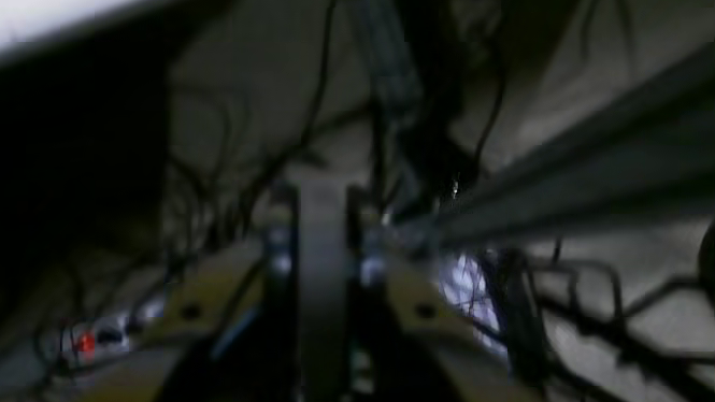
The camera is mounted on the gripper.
What is the Euclidean distance between the spot at (461, 346) and the spot at (167, 363)?
Options: 0.4 in | 1.5 in | 0.8 in
1.5 in

Is the spot at (269, 262) nearer the camera than the spot at (167, 363) is?
Options: Yes | No
No

How far away does the spot at (197, 339) sit from the point where this was shot?
Options: 5.6 in | 2.9 in
2.9 in

How much distance separates the camera from the spot at (461, 346)?
Options: 0.9 in | 3.0 in | 2.0 in | 1.4 in
3.0 in

What distance is the spot at (417, 327) from the camera at?
Options: 1.9 in | 3.1 in | 5.2 in
3.1 in

Q: distance between the spot at (269, 262) and the spot at (417, 327)?
1.0 in

How far off is the spot at (230, 273) from whoever took this picture?
Options: 2.3 in | 5.2 in | 3.5 in
3.5 in

